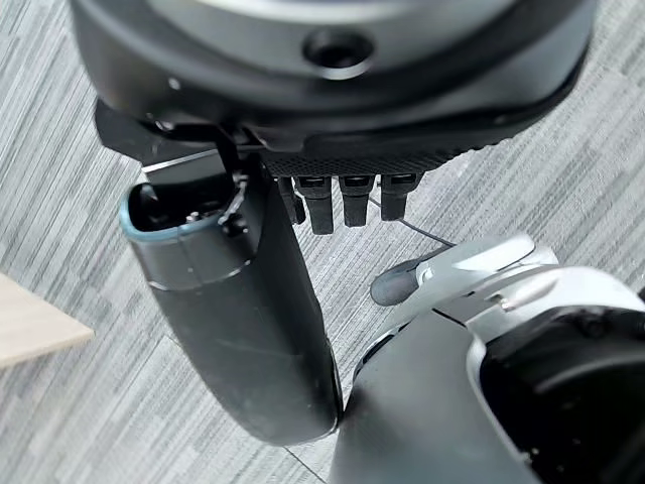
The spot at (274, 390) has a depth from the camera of 0.079m.
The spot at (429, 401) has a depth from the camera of 0.085m.
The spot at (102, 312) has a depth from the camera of 0.710m.
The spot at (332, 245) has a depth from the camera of 0.587m.
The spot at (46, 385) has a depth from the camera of 0.762m.
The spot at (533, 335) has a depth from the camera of 0.091m.
